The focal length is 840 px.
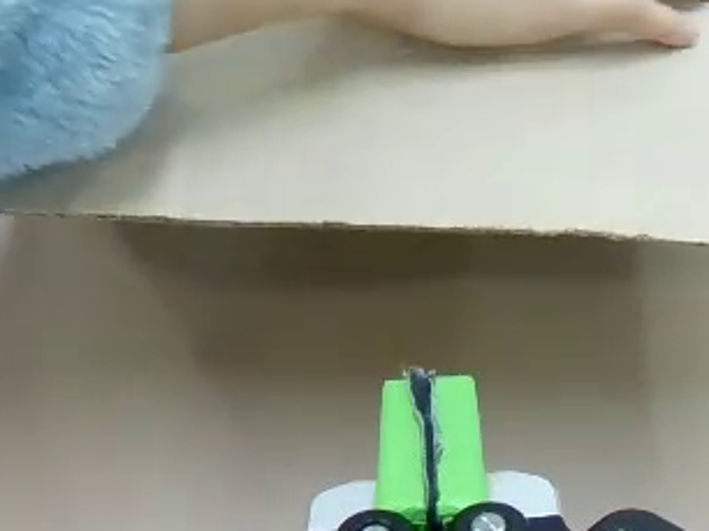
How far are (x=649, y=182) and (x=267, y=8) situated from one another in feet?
0.416

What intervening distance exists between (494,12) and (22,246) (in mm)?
226

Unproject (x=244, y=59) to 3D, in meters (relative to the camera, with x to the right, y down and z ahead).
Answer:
(-0.038, -0.069, 0.277)

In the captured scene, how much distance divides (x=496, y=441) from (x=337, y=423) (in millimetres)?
61

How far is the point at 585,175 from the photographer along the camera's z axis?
248 millimetres

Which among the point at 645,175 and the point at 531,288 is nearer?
the point at 645,175

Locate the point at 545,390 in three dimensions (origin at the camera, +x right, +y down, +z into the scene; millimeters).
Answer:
(75, 50, 326)

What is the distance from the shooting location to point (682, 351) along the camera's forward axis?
0.336m

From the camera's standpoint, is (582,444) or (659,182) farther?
(582,444)

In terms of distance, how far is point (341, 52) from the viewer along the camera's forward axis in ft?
0.916

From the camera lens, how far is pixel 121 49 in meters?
0.204

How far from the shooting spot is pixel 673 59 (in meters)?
0.284

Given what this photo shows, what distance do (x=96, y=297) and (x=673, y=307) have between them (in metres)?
0.247

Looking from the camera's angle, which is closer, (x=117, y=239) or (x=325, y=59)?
(x=325, y=59)

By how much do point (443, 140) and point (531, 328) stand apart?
11.8 cm

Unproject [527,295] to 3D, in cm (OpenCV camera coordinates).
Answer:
(7.3, 1.3, 35.0)

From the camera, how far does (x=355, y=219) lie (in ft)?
0.771

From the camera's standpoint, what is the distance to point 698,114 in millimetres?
267

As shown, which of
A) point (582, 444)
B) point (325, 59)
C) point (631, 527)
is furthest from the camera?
point (582, 444)

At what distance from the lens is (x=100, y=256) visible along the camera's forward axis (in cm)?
35.2

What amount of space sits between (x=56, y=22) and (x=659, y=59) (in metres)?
0.206

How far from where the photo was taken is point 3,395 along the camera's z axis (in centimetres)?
31.4

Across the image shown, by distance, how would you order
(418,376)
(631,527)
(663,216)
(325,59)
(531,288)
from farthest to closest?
1. (531,288)
2. (325,59)
3. (663,216)
4. (418,376)
5. (631,527)
